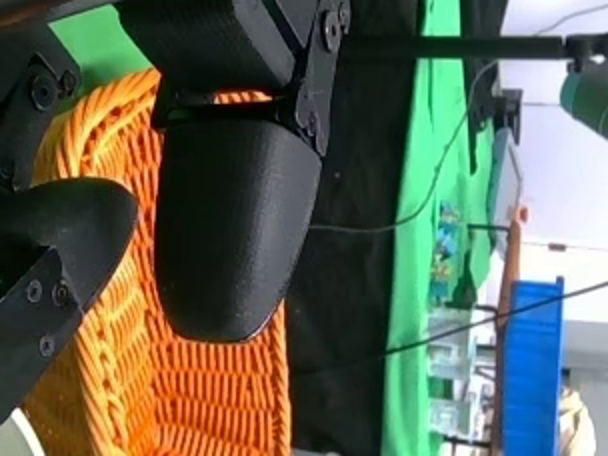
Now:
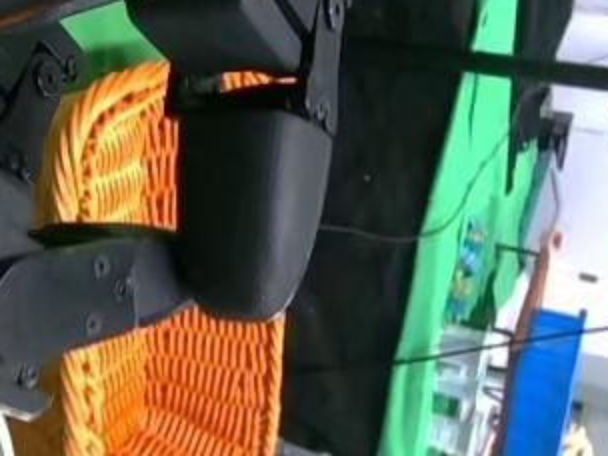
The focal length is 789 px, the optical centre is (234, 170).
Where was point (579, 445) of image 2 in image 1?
[574, 408]
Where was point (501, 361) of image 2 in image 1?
[486, 338]
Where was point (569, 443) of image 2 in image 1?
[565, 407]
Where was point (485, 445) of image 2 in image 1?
[481, 423]
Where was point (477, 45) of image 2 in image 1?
[427, 30]
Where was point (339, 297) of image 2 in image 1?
[323, 295]
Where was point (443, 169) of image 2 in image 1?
[409, 155]
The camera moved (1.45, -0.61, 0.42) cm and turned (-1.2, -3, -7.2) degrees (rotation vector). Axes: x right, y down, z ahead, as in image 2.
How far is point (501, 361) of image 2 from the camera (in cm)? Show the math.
Match in image 1: (486, 338)
Lens distortion: small
With the camera's turn undone = (486, 338) rotated by (1.2, 3, 7.2) degrees = (508, 357)
Disparity in x = 508 - 501 = 7 px, too small to triangulate
Depth by eye ≈ 109.0 cm
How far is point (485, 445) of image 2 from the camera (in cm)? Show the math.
Match in image 1: (481, 423)
Lens distortion: small
With the camera's turn undone = (481, 423) rotated by (1.2, 3, 7.2) degrees = (492, 441)
Disparity in x = 492 - 485 = 7 px, too small to triangulate
Depth by eye ≈ 112.7 cm
